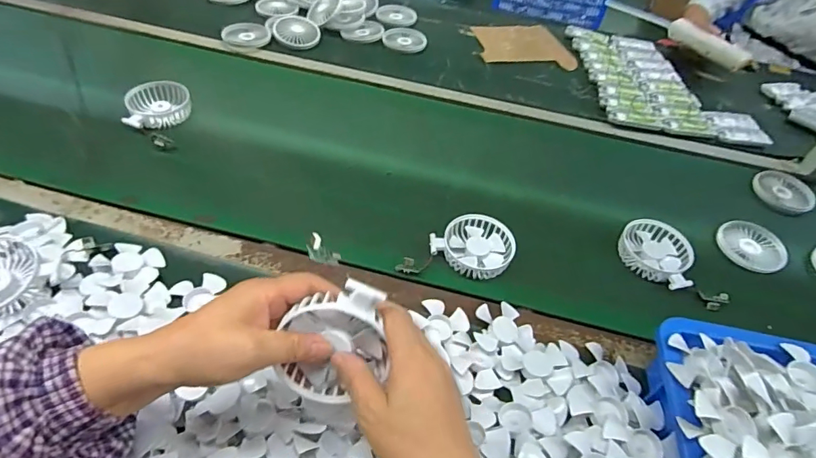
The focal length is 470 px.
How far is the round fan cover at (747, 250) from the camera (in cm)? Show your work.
Opposite edges: (717, 229), (786, 264)
True size ≈ 11.0 cm
Apparent size = sqrt((786 - 717)^2 + (264 - 229)^2) = 77 px
Depth = focal length * true size / apparent size = 470 * 11.0 / 77 = 67.1 cm
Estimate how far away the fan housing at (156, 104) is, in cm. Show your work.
Opposite edges: (124, 104), (191, 104)
True size ≈ 10.4 cm
Apparent size = 191 - 124 = 67 px
Depth = focal length * true size / apparent size = 470 * 10.4 / 67 = 73.0 cm
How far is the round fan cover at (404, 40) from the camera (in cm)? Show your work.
Opposite edges: (382, 35), (427, 44)
True size ≈ 9.5 cm
Apparent size = sqrt((427 - 382)^2 + (44 - 35)^2) = 46 px
Depth = focal length * true size / apparent size = 470 * 9.5 / 46 = 97.1 cm
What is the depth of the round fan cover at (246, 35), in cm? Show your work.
Opposite edges: (220, 35), (271, 35)
True size ≈ 9.8 cm
Apparent size = 271 - 220 = 51 px
Depth = focal length * true size / apparent size = 470 * 9.8 / 51 = 90.3 cm
